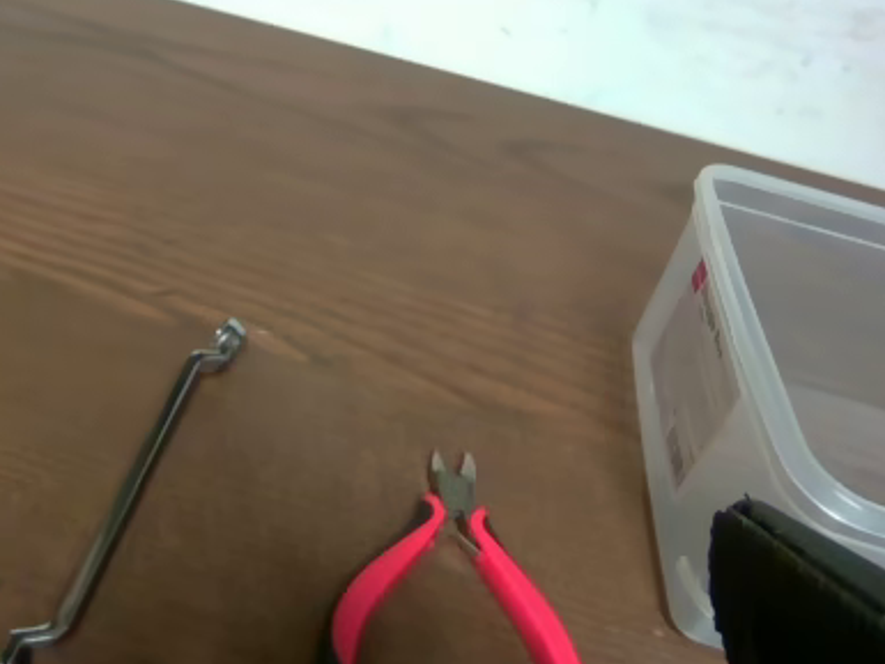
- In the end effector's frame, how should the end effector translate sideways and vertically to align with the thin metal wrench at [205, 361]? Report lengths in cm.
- left by 6.1 centimetres, then down by 10.0 centimetres
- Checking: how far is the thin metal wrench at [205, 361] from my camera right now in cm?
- 31.4 centimetres
